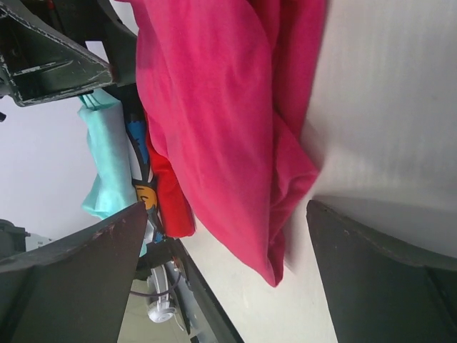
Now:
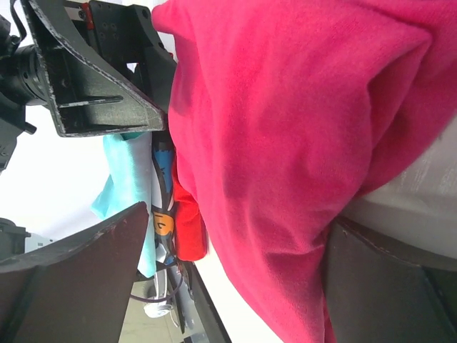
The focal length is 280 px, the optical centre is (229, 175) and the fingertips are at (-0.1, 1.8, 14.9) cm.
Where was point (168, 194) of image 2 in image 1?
[146, 165]
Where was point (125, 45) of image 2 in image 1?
[85, 22]
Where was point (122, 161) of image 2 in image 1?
[98, 134]
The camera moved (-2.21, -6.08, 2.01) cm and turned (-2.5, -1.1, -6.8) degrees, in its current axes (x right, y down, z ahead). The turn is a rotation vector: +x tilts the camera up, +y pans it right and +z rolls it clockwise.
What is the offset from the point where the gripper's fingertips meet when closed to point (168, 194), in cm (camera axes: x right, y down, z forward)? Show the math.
In image 1: (146, 165)
Lens distortion: small
Corrected for the turn = (146, 165) rotated by (2.5, 1.1, 6.8) degrees = (154, 143)
Shift in y = 143 - 194 = -51 px
Pixels from centre = 143 - 175 = -32 px
Depth = (focal length * move down - pixels from centre * move ahead) / shift = (280 * (-6.08) - (-32) * 2.01) / (-51) = (-1702.4 - (-64.32)) / (-51) = -1638.08 / (-51) = 32.1 cm
Right of the camera = (x - centre x) * depth / focal length = (168 - 229) * 32.1 / 280 = -7.0 cm
Down from the camera = (y - centre y) * depth / focal length = (194 - 175) * 32.1 / 280 = 2.2 cm
Offset = (right, down, depth) - fingertips = (-7.0, 2.2, 32.1) - (-0.1, 1.8, 14.9) = (-6.9, 0.4, 17.2) cm
Between the fingers? no
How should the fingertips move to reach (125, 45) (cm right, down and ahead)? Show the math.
In image 1: (85, 22)
Lens distortion: small
Corrected for the turn = (85, 22) rotated by (2.5, 1.1, 6.8) degrees = (108, -9)
Shift in y = -9 - 45 = -54 px
Pixels from centre = -9 - 175 = -184 px
Depth = (focal length * move down - pixels from centre * move ahead) / shift = (280 * (-6.08) - (-184) * 2.01) / (-54) = (-1702.4 - (-369.84)) / (-54) = -1332.56 / (-54) = 24.7 cm
Right of the camera ~ -9.3 cm
Down from the camera ~ -11.5 cm
Offset = (right, down, depth) - fingertips = (-9.3, -11.5, 24.7) - (-0.1, 1.8, 14.9) = (-9.2, -13.3, 9.8) cm
Between the fingers? no
